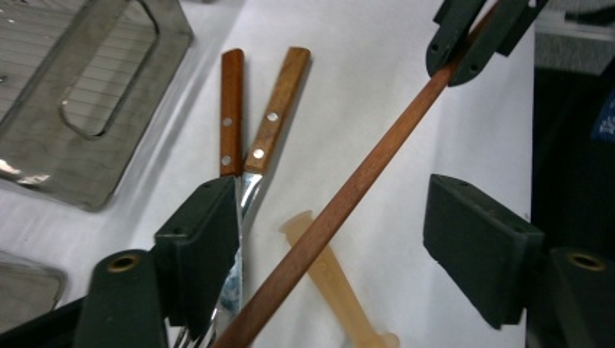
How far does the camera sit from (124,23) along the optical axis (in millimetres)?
172

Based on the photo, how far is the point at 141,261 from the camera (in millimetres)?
65

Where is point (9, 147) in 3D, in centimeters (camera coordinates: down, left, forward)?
(-1.1, 12.3, 12.9)

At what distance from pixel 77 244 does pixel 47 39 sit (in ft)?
0.583

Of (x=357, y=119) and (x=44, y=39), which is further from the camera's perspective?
(x=44, y=39)

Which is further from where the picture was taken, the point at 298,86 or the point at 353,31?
the point at 353,31

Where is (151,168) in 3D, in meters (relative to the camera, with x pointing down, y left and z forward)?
(-0.004, 0.100, 0.200)

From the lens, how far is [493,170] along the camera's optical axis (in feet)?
0.604

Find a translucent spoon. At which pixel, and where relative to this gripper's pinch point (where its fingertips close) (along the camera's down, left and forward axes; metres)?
(329,276), offset (0.043, -0.002, 0.042)

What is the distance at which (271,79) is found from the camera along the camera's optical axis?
0.727 feet

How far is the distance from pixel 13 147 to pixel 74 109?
0.034 metres

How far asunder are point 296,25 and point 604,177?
23.0 centimetres

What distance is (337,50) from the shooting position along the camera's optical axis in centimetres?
22.8

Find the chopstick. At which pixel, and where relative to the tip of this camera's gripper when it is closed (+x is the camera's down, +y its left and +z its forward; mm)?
[363, 177], offset (-6, -9, -6)

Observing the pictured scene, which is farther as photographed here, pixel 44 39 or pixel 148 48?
pixel 44 39

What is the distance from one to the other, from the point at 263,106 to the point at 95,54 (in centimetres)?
9.7

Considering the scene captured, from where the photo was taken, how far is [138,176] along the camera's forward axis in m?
0.199

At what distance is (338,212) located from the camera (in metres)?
0.100

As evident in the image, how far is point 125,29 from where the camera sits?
0.174 m
